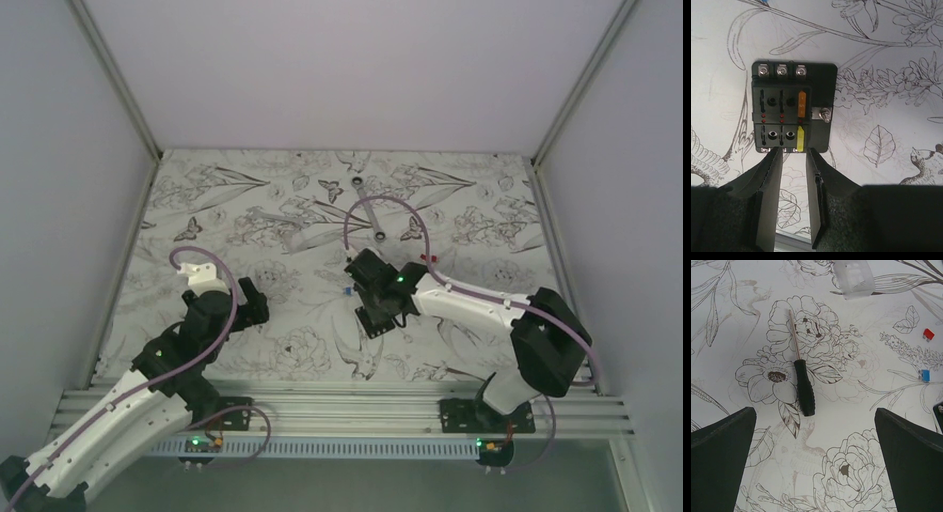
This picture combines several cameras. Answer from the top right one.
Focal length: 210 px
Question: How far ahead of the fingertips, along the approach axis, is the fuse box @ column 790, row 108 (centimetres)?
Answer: roughly 3.7 centimetres

